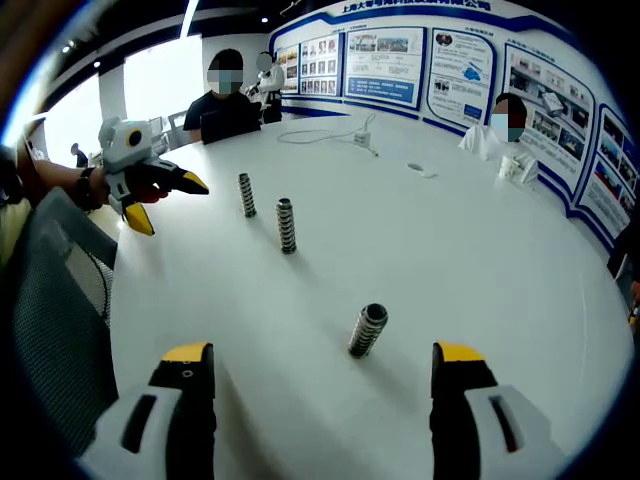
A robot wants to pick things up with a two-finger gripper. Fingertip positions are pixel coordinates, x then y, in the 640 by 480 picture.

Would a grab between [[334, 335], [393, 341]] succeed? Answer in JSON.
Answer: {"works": true}

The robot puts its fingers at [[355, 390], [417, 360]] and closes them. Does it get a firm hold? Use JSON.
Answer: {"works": false, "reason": "misses"}

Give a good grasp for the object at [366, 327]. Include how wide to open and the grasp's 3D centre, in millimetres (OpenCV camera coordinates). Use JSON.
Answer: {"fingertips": [[338, 323], [391, 348]], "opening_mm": 38, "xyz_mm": [26, 57, 124]}

